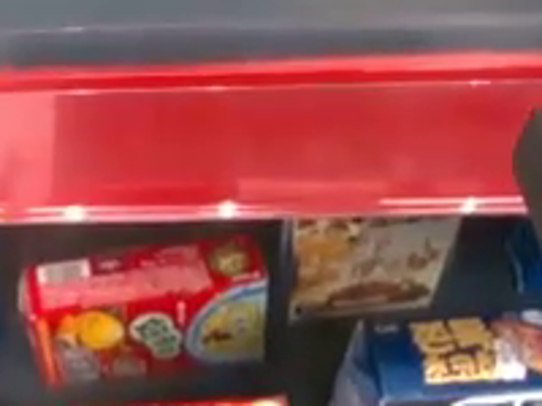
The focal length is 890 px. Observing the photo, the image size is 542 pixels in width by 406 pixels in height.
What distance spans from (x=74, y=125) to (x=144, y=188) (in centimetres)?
2.5

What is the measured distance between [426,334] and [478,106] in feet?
0.84

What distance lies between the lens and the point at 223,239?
563mm

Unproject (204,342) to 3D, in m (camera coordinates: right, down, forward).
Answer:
(-0.045, 0.090, 0.578)

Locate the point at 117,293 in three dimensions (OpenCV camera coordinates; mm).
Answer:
(-94, 56, 536)

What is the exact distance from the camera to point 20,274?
566mm

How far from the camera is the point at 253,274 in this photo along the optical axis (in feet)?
1.82

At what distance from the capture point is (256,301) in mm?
565

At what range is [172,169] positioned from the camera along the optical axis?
0.734 ft

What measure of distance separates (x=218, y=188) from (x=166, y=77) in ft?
0.11

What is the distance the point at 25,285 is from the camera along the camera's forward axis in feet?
1.74

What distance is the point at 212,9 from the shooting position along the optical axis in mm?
224

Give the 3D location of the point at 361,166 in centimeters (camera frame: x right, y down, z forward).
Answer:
(2.1, -0.9, 23.1)

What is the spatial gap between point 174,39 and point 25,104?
3.9cm

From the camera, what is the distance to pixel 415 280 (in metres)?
0.63

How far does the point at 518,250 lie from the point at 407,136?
443mm

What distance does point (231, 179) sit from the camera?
0.23 m
